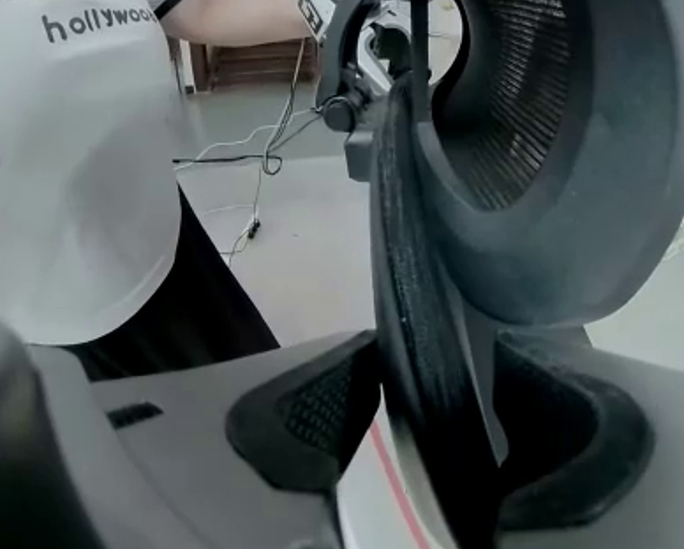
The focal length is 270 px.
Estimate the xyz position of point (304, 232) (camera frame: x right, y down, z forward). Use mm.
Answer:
(-235, -251, 1678)

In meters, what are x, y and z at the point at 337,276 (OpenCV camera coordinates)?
(-0.023, 0.010, 1.451)

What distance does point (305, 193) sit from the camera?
73.55 inches

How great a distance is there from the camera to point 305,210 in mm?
1781

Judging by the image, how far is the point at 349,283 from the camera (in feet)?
4.64

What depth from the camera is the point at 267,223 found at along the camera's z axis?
5.791 feet

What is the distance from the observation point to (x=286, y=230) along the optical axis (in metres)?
1.71

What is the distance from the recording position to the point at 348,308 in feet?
4.38

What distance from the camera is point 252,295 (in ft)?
4.83

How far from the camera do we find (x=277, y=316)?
138.1cm

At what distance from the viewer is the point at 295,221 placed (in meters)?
1.74

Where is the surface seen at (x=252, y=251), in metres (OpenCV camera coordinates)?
(-0.525, -0.121, 1.643)
